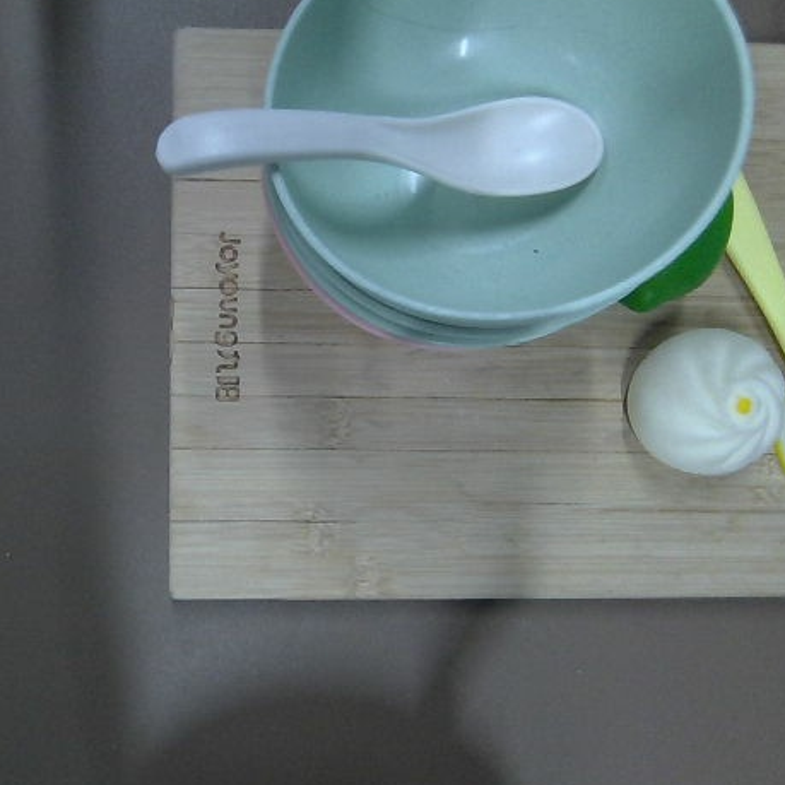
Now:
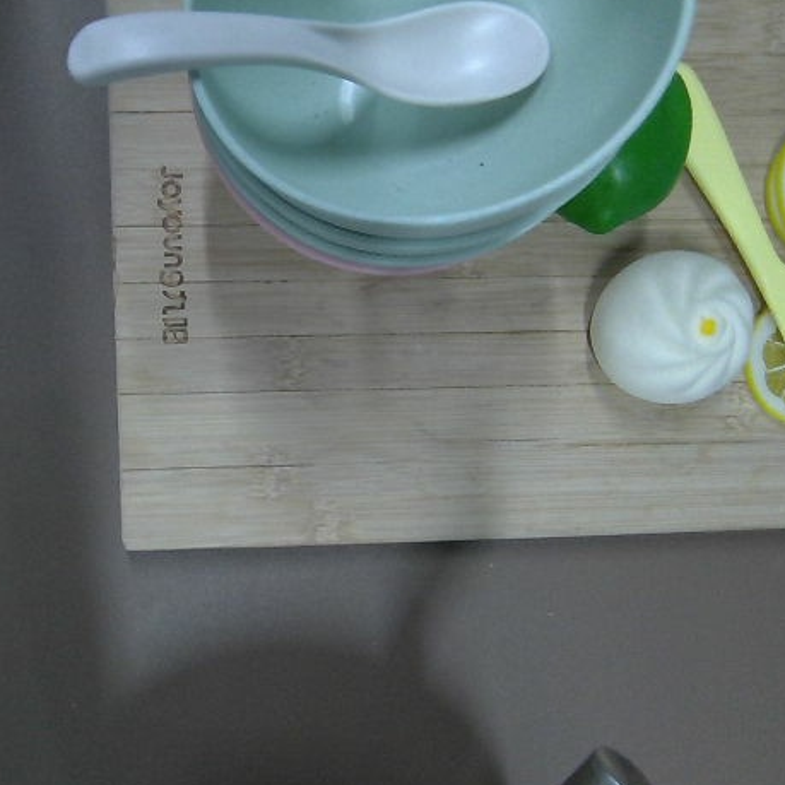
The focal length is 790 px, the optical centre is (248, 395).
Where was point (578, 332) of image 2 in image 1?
[615, 401]
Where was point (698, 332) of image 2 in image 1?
[734, 410]
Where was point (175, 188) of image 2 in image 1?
[233, 253]
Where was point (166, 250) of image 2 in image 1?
[222, 311]
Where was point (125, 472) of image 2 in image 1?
[175, 523]
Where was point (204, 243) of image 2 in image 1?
[258, 306]
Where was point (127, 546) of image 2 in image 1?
[173, 595]
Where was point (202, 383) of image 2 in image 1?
[252, 440]
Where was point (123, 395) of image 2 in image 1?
[176, 449]
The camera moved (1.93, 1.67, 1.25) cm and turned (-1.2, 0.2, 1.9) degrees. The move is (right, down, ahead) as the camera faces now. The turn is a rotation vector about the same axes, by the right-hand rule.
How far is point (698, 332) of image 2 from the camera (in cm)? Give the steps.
Match in image 1: (734, 410)
Lens distortion: small
With the camera's turn undone = (734, 410) rotated by (1.2, -0.2, -1.9) degrees = (730, 377)
Shift in y = 377 - 332 = 45 px
Pixels from centre = 377 - 395 = -18 px
Depth = (focal length * move down - pixels from centre * move ahead) / shift = (790 * 1.67 - (-18) * 1.25) / 45 = (1319.3 - (-22.5)) / 45 = 1341.8 / 45 = 29.8 cm
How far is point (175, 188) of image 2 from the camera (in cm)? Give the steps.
Match in image 1: (233, 253)
Lens distortion: small
With the camera's turn undone = (233, 253) rotated by (1.2, -0.2, -1.9) degrees = (225, 236)
Shift in x = 225 - 175 = 50 px
Pixels from centre = 225 - 248 = -23 px
Depth = (focal length * move right - pixels from centre * move ahead) / shift = (790 * 1.93 - (-23) * 1.25) / 50 = (1524.7 - (-28.75)) / 50 = 1553.45 / 50 = 31.1 cm
